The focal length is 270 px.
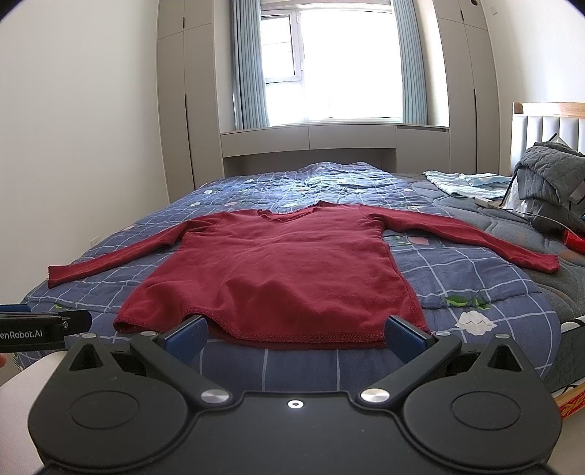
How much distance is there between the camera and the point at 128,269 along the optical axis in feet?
1.444

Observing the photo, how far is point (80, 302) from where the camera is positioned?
0.335 meters

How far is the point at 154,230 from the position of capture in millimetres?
673

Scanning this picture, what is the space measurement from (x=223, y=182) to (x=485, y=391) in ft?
4.870

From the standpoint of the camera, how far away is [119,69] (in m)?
1.269

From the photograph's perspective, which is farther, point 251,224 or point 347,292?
point 251,224

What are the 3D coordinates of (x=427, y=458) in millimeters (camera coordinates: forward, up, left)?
(35, -38, -24)

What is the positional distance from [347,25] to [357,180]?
6.998 ft

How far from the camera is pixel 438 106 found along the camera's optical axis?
6.184ft

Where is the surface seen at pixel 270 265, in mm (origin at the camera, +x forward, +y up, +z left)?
(368, -19, 35)

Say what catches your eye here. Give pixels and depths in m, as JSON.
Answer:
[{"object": "bed", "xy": [311, 365], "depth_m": 0.231}, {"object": "jumper", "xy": [278, 270], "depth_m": 0.354}]

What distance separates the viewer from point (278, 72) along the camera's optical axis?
7.411 ft

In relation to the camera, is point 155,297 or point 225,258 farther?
point 225,258

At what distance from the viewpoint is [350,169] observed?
1.359 meters

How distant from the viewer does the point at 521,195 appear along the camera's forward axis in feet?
2.048

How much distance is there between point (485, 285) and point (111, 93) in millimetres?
2088

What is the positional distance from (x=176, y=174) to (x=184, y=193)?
0.612ft

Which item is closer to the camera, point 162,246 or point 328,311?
point 328,311
